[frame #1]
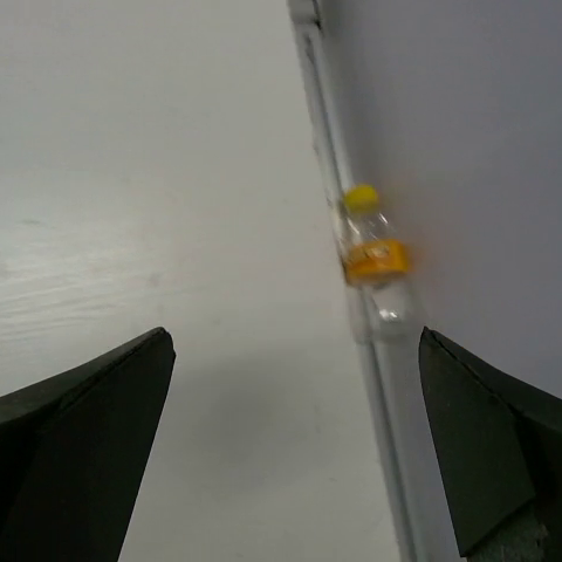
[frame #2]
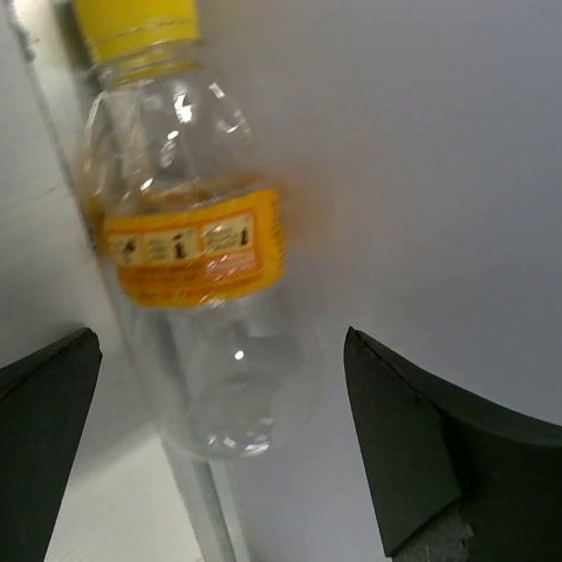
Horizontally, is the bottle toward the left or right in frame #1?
right
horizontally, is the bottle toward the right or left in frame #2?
left
